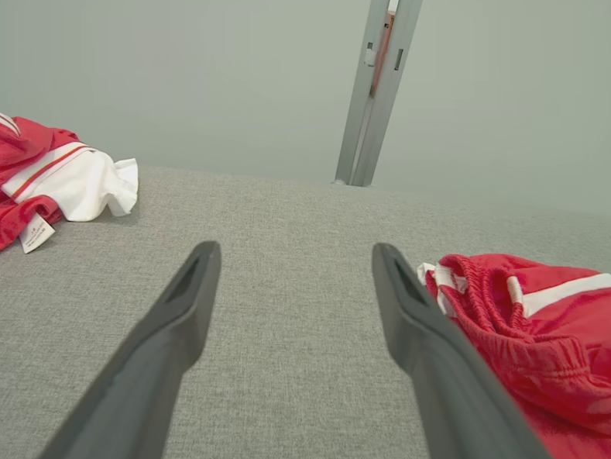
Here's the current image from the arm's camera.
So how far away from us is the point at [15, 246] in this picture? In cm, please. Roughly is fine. 27
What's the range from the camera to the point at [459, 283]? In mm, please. 262
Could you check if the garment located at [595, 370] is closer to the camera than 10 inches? Yep
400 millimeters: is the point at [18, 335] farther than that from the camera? Nope
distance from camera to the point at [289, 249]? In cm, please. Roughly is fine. 32
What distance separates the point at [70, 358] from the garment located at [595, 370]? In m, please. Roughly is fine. 0.28
